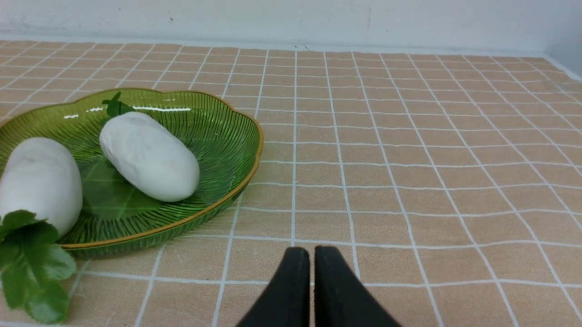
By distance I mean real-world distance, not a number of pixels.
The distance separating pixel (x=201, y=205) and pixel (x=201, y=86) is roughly 255 mm.
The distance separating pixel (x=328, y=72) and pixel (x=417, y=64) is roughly 152 mm.
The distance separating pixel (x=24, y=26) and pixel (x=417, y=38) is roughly 677 mm.
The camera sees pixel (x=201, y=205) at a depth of 357 mm.
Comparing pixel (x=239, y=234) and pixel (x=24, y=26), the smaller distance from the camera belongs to pixel (x=239, y=234).
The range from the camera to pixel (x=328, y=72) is 629 mm.
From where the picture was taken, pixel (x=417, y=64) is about 667 mm away.
